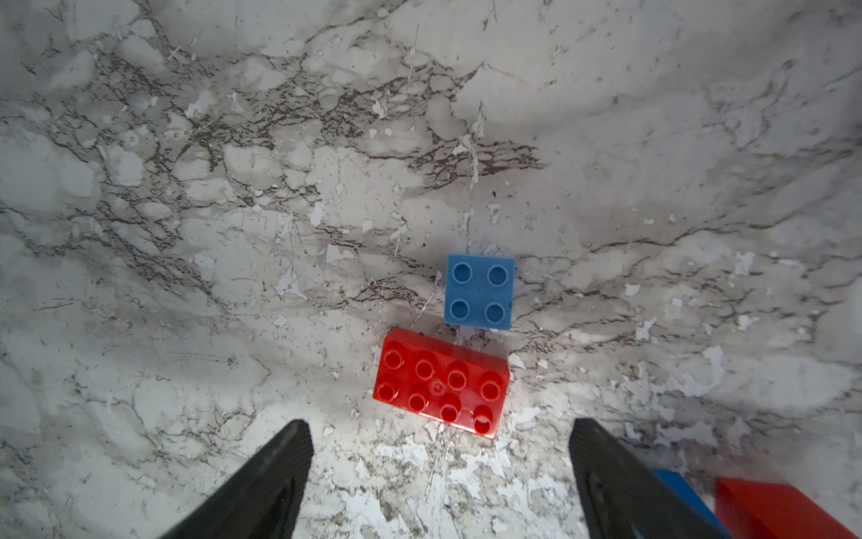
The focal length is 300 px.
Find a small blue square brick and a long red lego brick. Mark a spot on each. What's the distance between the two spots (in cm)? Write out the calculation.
Small blue square brick: at (480, 277), depth ≈ 14.2 cm
Long red lego brick: at (447, 382), depth ≈ 14.8 cm
Offset across the image ≈ 5.1 cm
Depth offset = 14.8 - 14.2 = 0.6 cm
Total distance = sqrt(offset across the image^2 + depth offset^2) = sqrt(5.1^2 + 0.6^2) = 5.1 cm
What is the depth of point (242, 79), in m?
0.18
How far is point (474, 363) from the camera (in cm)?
14.7
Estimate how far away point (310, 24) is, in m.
0.17
